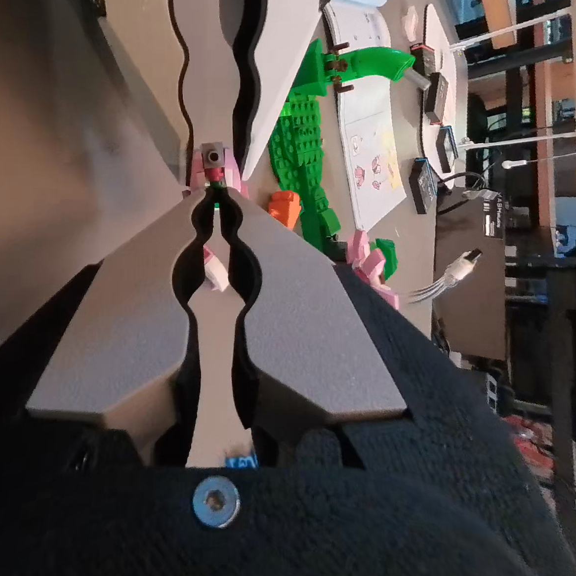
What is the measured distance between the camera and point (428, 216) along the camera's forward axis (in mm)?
535

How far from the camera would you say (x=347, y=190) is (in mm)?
332

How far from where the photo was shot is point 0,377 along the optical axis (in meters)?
0.066

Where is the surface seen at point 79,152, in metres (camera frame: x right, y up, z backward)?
(-0.077, 0.050, -0.132)

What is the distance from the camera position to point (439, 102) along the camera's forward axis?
0.496 metres

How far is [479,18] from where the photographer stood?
70.80 inches

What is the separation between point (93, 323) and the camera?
0.077 meters

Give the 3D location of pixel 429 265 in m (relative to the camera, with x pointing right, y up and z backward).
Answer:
(0.172, 0.035, -0.537)

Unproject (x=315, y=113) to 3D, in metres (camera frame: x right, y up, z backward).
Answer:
(0.019, 0.119, -0.262)

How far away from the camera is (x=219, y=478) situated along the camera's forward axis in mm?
56

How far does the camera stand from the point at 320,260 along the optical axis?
0.101 m

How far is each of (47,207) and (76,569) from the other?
0.376 feet

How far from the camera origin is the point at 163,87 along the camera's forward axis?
0.112m
